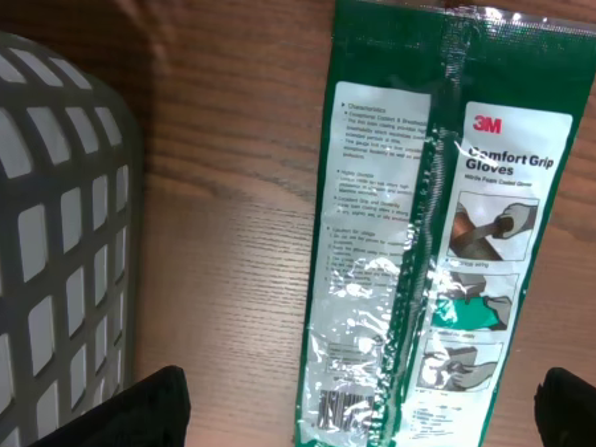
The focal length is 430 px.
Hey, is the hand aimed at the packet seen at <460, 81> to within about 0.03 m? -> No
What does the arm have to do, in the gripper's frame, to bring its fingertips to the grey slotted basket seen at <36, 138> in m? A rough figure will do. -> Head 0.10 m to the left, 0.04 m up and 0.06 m forward.
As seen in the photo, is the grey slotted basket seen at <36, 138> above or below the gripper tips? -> The grey slotted basket seen at <36, 138> appears above the gripper tips in the photo.
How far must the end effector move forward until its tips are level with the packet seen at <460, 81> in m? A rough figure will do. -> Roughly 0.17 m.
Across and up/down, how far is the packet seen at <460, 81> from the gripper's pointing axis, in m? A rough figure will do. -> To center the packet seen at <460, 81> on the tool axis, the gripper moves 0.05 m to the right and 0.05 m up.
